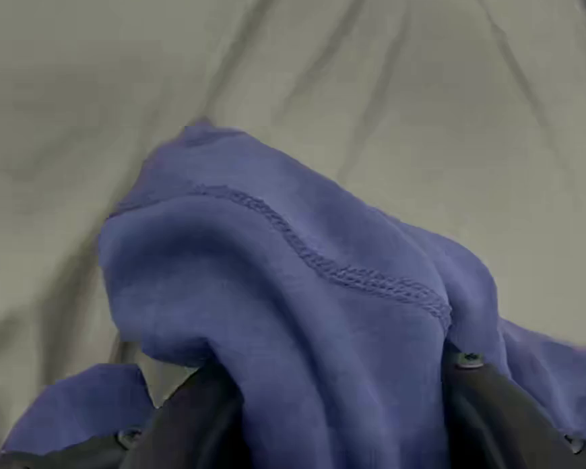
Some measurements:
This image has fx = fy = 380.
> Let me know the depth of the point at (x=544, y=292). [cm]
31.9 cm.
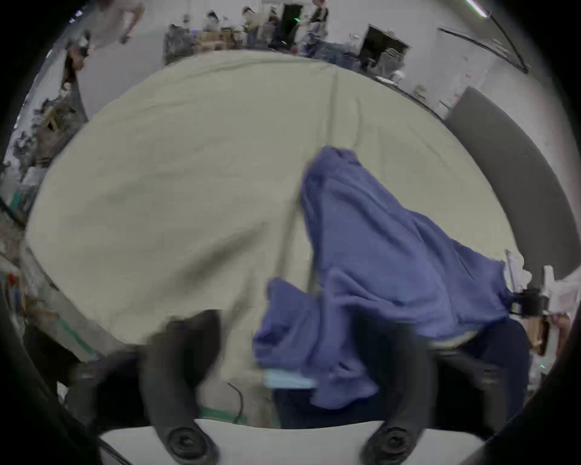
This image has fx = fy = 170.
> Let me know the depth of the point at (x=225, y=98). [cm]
25.0 cm.
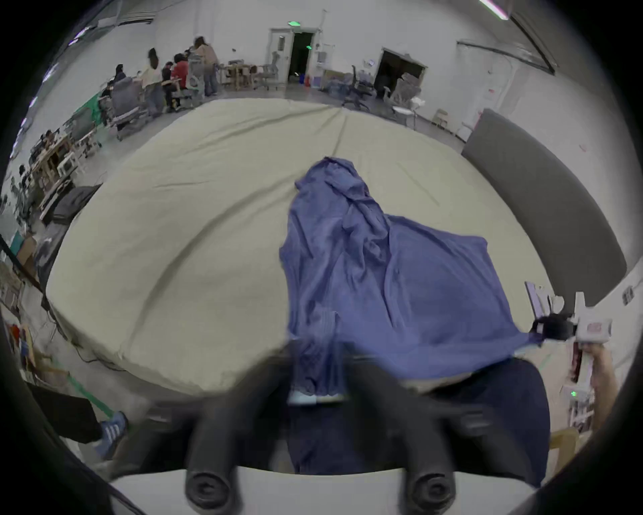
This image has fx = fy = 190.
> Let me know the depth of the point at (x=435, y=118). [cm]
504.1 cm.
